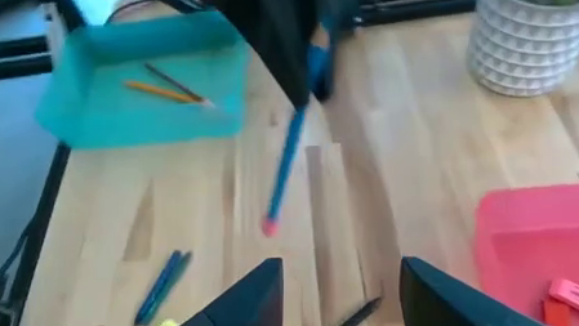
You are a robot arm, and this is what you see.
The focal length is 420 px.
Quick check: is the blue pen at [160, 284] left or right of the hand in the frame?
Left
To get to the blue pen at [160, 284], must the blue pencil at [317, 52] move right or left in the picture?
Left
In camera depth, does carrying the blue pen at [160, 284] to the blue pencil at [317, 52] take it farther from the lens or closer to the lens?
Closer
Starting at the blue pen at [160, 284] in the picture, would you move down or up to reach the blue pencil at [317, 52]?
Up
